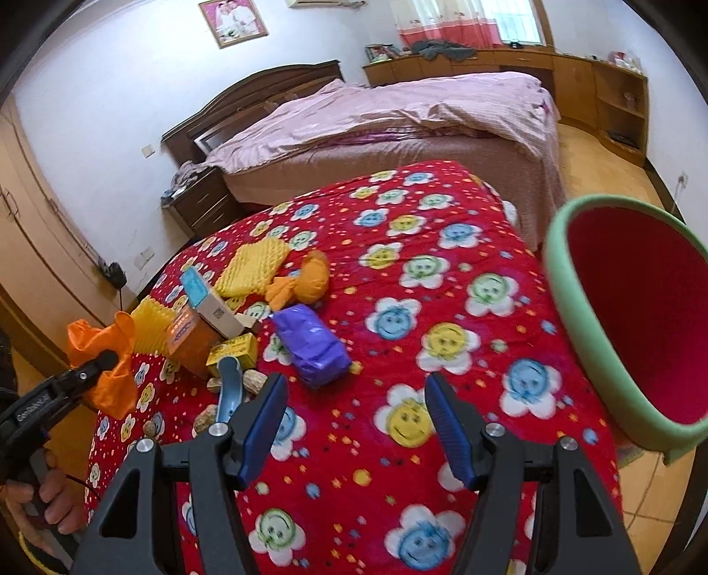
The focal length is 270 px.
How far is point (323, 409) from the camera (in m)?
0.17
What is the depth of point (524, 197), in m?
0.62
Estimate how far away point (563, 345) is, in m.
0.13
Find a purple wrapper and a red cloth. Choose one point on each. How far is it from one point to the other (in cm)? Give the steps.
Purple wrapper: at (321, 358), depth ≈ 16.6 cm
Red cloth: at (345, 492), depth ≈ 12.6 cm
Offset in the image plane ≈ 7.3 cm
Depth offset = 16.6 - 12.6 = 4.0 cm
Straight-line distance = √(offset in the image plane² + depth offset²) = √(7.3² + 4.0²) = 8.3 cm
